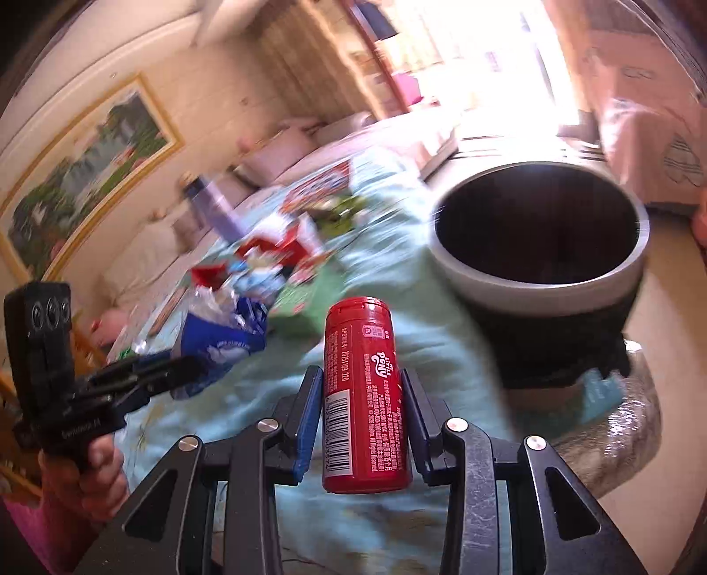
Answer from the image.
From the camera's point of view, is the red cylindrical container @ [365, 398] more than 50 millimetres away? yes
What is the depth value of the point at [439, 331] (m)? 0.166 metres
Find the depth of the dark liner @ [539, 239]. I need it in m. 0.255 metres
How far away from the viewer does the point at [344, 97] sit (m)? 2.020 metres
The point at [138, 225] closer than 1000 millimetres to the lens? no
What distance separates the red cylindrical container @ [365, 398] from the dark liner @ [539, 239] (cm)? 28.2 centimetres
